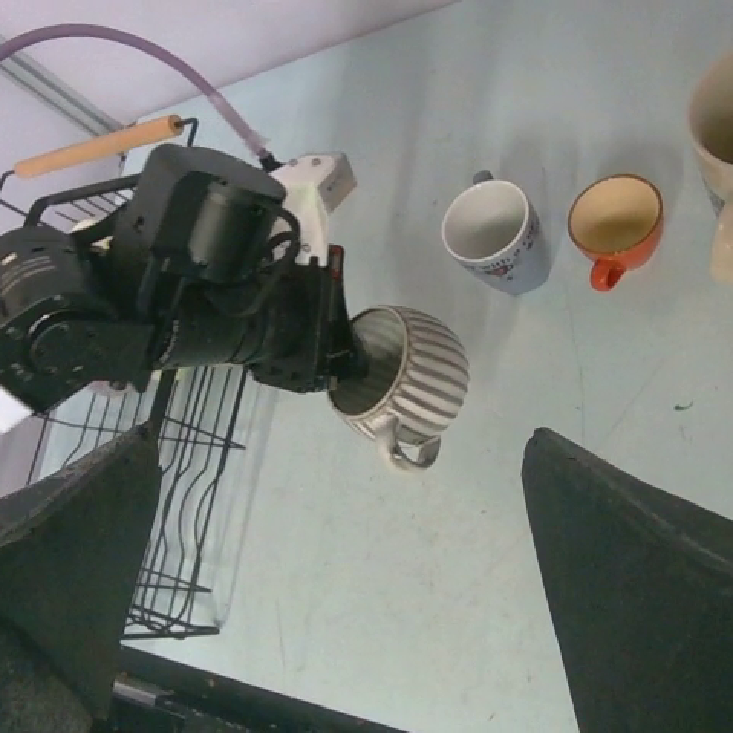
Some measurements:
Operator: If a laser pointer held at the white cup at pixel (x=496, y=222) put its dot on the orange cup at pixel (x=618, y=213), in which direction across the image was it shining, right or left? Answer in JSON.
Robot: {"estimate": "right"}
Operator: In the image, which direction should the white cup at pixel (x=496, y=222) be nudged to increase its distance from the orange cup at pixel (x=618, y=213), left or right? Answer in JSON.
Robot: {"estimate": "left"}
